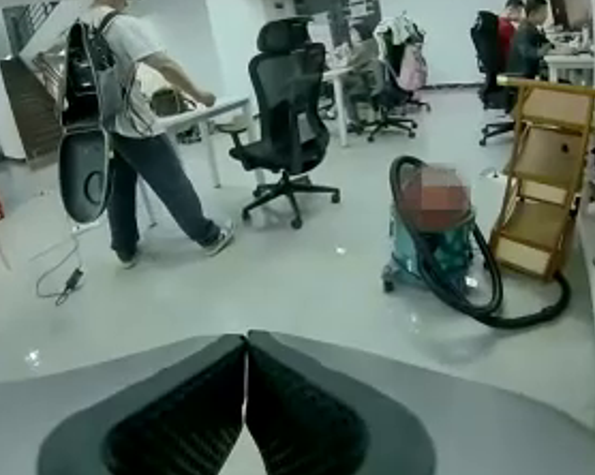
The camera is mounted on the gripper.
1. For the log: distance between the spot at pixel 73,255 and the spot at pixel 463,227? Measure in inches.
~92.9 in
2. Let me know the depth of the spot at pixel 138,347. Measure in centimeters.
Its depth is about 127.3 cm.
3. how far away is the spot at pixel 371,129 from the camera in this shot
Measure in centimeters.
358.7 cm from the camera.
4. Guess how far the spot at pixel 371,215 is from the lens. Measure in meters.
The camera is 1.978 m from the spot at pixel 371,215.
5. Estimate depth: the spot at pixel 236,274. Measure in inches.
The depth is 64.8 in.
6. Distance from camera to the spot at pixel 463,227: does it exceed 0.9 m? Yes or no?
yes
